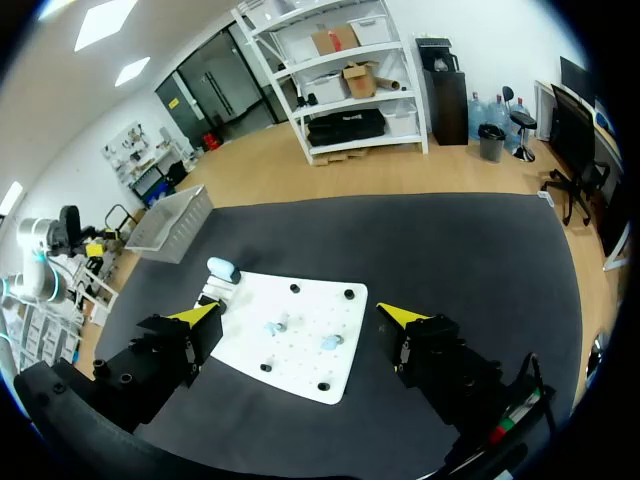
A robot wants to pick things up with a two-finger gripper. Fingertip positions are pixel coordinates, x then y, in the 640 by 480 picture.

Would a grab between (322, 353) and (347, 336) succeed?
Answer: Yes

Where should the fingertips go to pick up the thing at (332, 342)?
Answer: [[322, 337], [349, 350]]

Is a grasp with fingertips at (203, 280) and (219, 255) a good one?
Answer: No

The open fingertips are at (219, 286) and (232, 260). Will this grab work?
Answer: Yes

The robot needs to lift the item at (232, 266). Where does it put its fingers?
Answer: [[219, 286], [234, 261]]

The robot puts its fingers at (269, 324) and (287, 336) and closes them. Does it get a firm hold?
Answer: Yes

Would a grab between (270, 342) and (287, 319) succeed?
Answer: Yes

